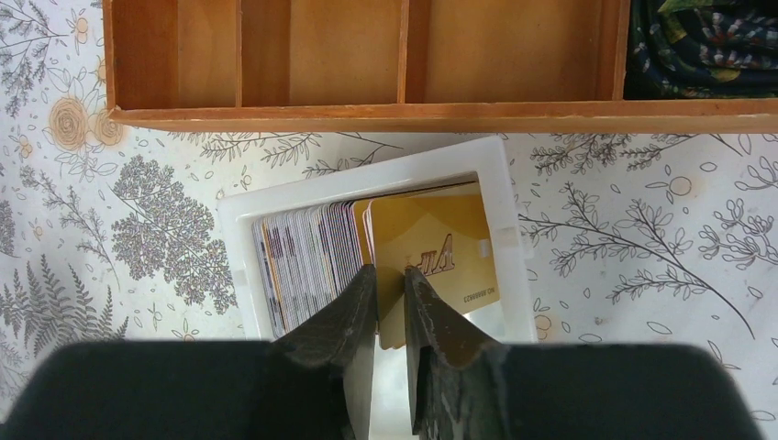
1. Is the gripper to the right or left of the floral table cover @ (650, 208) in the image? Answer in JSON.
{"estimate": "left"}
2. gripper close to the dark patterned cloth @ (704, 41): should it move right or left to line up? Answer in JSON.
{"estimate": "right"}
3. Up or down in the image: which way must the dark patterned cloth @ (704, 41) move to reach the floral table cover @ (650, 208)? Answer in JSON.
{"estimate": "down"}
